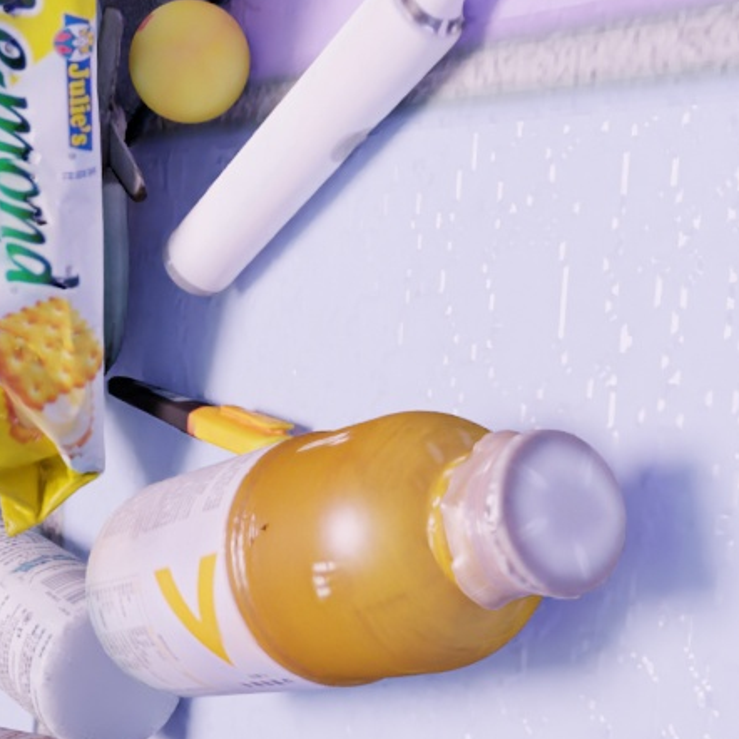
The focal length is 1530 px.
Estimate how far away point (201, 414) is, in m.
0.52
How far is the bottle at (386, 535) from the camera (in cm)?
40.9
